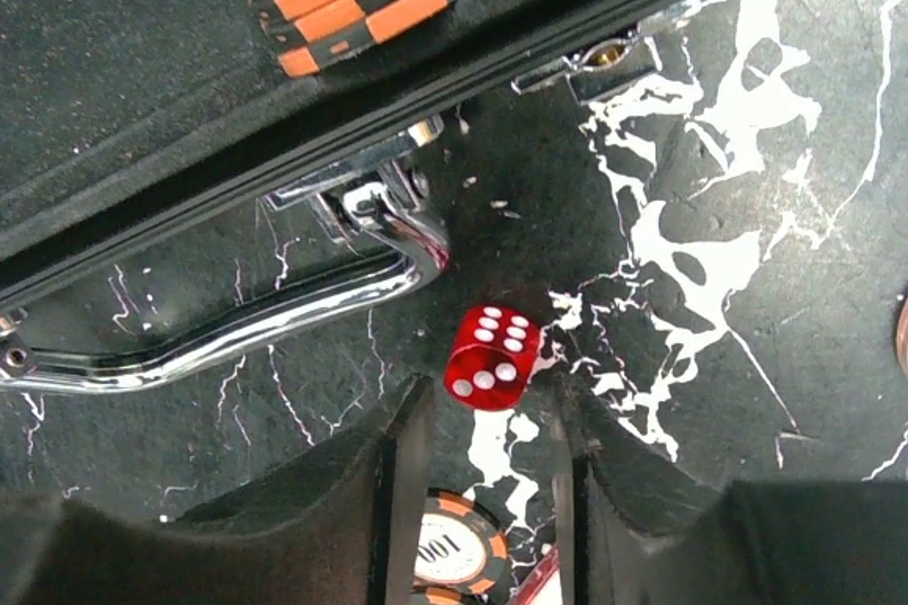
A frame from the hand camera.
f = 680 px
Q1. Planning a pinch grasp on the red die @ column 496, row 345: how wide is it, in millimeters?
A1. approx. 18 mm

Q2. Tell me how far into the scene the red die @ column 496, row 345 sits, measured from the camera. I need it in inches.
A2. approx. 5.9 in

